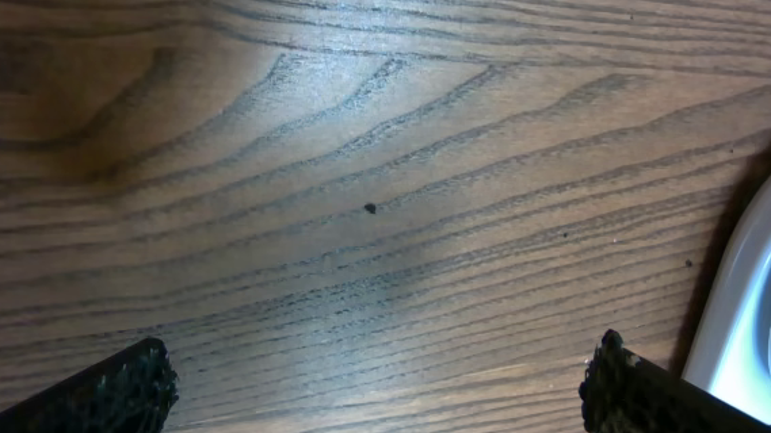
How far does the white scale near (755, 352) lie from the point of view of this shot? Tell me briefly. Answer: Depth: 7.9 inches.
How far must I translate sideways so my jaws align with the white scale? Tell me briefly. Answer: Something like 6.7 inches to the right.
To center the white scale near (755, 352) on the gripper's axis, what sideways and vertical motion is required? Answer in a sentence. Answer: Shift 6.7 inches to the right and 3.0 inches down.
